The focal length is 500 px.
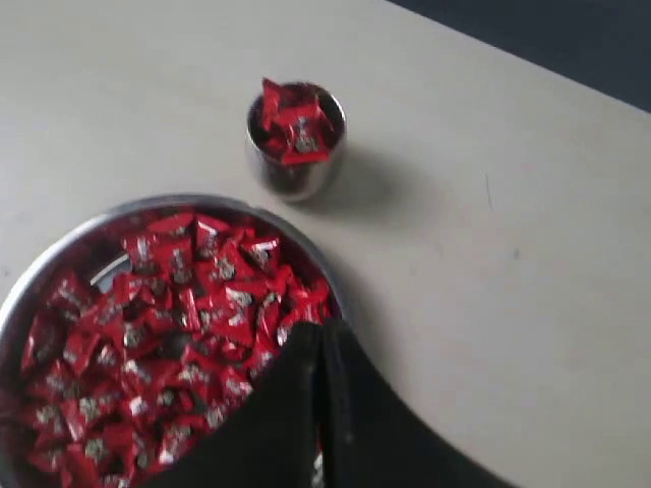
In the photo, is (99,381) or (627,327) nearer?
(99,381)

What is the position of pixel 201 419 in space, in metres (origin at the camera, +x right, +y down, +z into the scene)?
(-0.080, 0.128, 0.329)

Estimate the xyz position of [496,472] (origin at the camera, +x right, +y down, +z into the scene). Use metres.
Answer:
(0.117, 0.169, 0.344)

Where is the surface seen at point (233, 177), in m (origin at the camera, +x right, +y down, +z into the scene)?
(-0.072, -0.036, 0.399)

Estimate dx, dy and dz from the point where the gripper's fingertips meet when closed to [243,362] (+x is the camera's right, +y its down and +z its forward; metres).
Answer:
(-0.053, 0.061, 0.216)

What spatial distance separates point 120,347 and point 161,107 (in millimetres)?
195

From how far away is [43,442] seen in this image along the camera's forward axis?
1.021 ft

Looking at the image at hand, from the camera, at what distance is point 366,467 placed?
0.062 meters

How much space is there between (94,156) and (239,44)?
0.507 ft

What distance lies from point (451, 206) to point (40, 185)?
0.320 meters

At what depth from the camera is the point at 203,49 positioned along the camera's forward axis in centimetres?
43.5

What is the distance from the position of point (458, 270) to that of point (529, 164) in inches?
4.45

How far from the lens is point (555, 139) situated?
0.426 meters

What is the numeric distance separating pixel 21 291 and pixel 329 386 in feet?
1.002

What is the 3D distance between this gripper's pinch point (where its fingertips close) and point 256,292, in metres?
0.230

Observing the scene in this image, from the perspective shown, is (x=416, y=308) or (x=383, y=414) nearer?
(x=383, y=414)

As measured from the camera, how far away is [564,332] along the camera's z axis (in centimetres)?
37.6

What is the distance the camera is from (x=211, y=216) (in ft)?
1.178

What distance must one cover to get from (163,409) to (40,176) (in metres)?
0.204

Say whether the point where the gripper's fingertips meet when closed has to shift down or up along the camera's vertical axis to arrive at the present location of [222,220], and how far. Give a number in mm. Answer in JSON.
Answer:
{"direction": "up", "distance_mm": 34}

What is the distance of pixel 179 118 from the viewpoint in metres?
0.413

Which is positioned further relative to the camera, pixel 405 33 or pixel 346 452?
pixel 405 33

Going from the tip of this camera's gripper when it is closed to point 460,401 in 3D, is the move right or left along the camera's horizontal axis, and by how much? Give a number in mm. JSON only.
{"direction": "right", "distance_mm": 97}

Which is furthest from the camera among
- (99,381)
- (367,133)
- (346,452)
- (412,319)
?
(367,133)

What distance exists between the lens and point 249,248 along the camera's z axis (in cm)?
35.6

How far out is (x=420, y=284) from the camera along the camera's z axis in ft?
1.249

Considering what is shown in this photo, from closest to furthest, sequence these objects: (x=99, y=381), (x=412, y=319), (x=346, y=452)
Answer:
(x=346, y=452), (x=99, y=381), (x=412, y=319)
